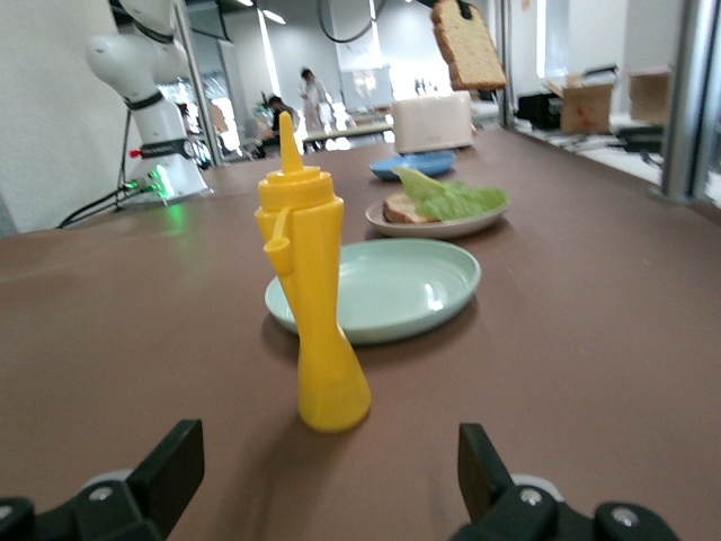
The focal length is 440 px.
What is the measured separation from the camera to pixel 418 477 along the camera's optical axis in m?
0.218

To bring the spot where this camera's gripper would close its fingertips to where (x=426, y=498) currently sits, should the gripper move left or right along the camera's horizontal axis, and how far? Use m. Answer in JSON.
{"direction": "right", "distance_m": 0.041}

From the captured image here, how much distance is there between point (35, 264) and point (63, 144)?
0.669 metres

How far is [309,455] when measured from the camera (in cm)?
24.2

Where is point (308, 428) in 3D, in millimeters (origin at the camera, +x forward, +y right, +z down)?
(263, -33, 95)

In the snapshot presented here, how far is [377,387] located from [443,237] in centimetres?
29.1

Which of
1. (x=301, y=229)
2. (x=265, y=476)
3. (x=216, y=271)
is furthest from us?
(x=216, y=271)

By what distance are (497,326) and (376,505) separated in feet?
0.591

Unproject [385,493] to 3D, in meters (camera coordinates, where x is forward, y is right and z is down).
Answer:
(0.212, 0.011, 0.108)

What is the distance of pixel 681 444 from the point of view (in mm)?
214

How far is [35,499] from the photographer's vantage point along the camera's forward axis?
238 millimetres

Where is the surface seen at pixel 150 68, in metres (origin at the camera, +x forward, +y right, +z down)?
(1.022, -0.504, -0.483)

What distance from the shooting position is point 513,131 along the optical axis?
5.015ft

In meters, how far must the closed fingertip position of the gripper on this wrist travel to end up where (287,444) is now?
0.103

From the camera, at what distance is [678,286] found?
35.9cm

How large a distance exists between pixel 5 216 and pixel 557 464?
1.243m

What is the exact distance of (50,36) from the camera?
119.6cm

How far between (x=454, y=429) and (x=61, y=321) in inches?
17.49

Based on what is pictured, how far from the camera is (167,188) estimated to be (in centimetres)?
110.2

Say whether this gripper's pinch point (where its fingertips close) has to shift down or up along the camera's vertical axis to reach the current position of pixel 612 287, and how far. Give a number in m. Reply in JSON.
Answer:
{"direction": "up", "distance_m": 0.046}

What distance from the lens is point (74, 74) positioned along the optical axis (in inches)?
50.54

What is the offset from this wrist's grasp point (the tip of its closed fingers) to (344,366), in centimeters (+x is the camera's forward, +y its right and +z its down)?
(8.1, 0.0, -0.7)

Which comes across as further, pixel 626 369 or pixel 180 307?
pixel 180 307

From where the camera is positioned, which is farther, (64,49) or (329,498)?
(64,49)

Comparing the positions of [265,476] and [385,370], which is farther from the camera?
[385,370]

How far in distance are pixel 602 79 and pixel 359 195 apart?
87.3cm

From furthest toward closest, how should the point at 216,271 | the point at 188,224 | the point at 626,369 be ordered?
the point at 188,224 → the point at 216,271 → the point at 626,369
